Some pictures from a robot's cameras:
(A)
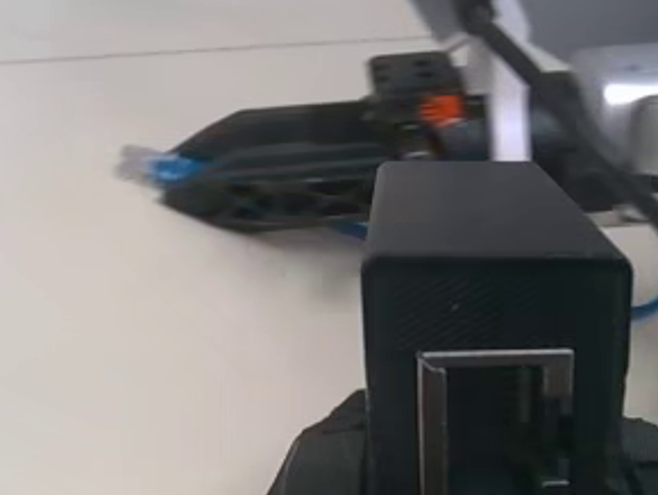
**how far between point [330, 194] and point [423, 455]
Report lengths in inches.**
8.7

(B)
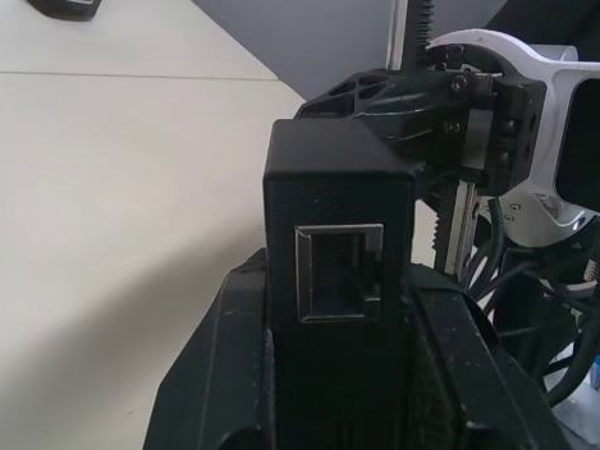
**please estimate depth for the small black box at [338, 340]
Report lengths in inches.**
2.8

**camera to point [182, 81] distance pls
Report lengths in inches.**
18.8

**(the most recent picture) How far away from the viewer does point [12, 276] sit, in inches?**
8.2

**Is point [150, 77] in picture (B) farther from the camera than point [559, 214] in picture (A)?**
Yep.

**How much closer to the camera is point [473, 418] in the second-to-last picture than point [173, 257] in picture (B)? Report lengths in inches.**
8.3

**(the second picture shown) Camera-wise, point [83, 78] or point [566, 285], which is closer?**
point [566, 285]

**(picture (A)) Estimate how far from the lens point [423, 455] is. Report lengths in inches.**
2.7

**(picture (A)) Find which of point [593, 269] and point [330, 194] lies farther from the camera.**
point [330, 194]

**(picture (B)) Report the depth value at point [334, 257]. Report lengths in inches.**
2.7

